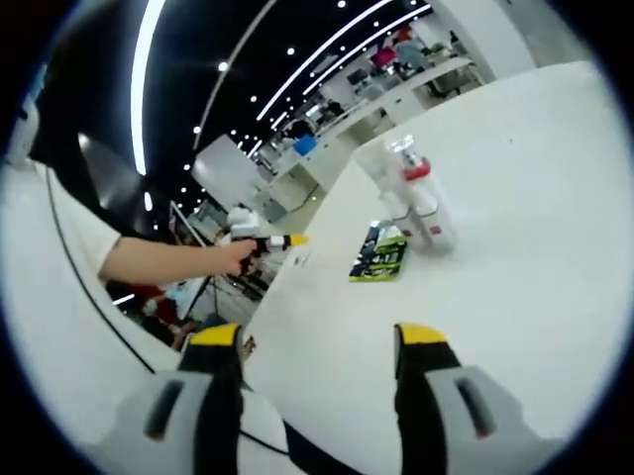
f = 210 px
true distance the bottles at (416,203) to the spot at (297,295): 0.352 meters.
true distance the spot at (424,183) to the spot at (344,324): 0.247 meters.
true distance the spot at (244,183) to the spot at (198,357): 4.720 meters.
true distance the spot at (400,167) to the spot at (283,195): 3.649 meters.
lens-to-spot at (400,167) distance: 0.254 meters.
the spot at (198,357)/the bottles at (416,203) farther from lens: The bottles at (416,203).
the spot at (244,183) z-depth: 4.339 meters.
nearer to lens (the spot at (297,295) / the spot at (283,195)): The spot at (297,295).
